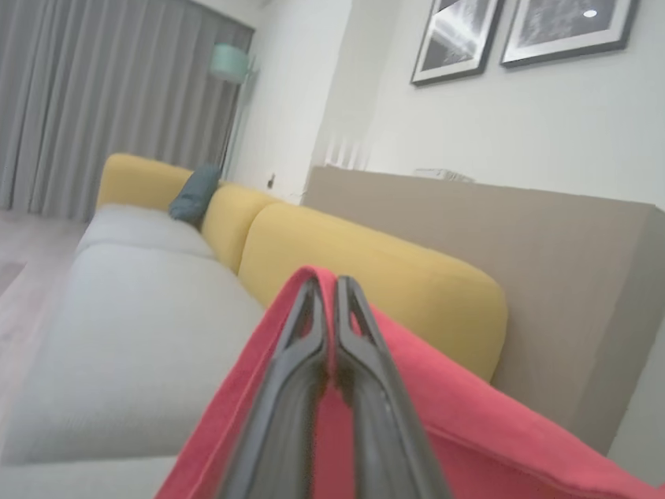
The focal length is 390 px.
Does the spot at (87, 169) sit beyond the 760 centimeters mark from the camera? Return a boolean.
False
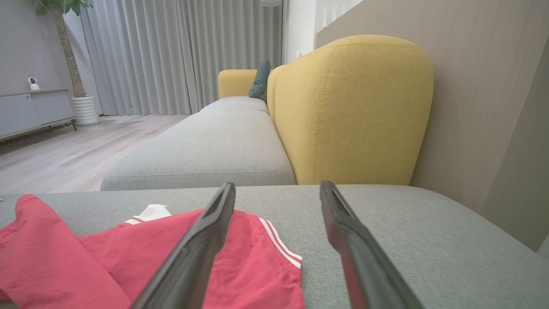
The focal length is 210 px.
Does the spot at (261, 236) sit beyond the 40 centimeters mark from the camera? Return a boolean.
False
